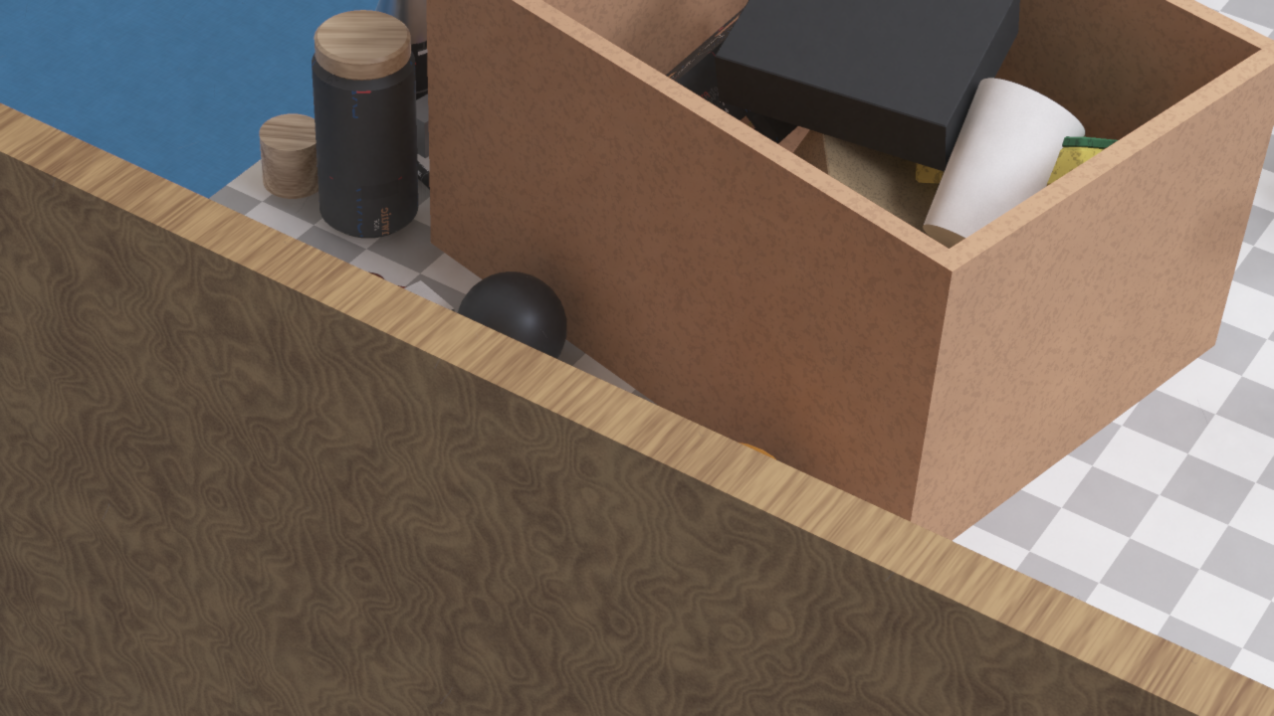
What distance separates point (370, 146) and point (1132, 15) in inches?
18.43

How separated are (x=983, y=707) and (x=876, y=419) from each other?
61.5 centimetres

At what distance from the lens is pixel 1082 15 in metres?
1.430

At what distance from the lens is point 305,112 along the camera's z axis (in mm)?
3022

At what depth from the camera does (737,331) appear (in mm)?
1333

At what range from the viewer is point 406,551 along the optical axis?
2.559 feet

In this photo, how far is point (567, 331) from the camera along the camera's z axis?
4.791 feet

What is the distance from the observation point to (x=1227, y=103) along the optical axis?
51.81 inches

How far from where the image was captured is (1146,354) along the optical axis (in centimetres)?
141.5

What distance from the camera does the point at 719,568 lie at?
2.284 feet

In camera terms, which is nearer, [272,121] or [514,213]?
[514,213]

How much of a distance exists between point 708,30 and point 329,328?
0.911m

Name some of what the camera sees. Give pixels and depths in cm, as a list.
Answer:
- cup (997,158): 134.7 cm

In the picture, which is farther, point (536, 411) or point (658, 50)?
point (658, 50)

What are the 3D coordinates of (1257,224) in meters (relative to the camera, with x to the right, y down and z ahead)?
(0.413, -0.089, 1.585)

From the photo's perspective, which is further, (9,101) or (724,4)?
(9,101)

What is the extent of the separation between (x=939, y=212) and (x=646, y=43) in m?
0.296

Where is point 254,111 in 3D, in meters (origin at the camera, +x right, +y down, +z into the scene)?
(-0.485, -0.312, 3.019)
